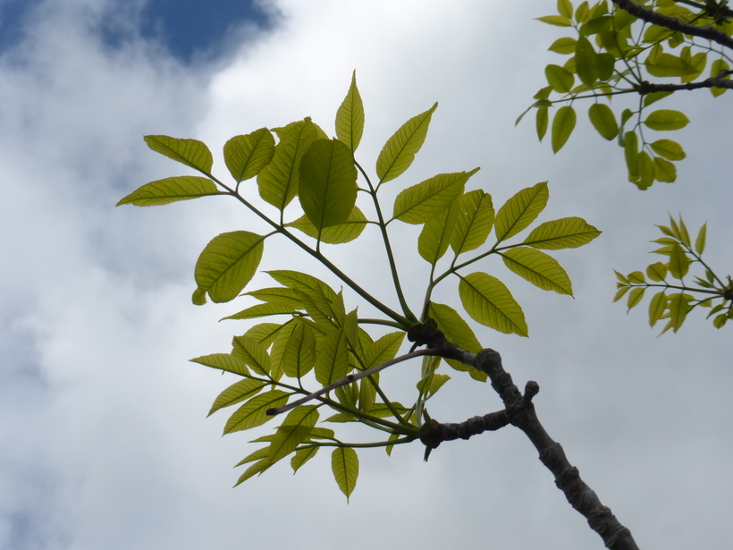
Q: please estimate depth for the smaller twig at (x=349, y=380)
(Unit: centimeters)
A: 35.7
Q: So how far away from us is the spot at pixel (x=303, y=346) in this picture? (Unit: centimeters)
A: 43.9
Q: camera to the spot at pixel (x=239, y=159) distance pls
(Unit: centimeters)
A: 45.0
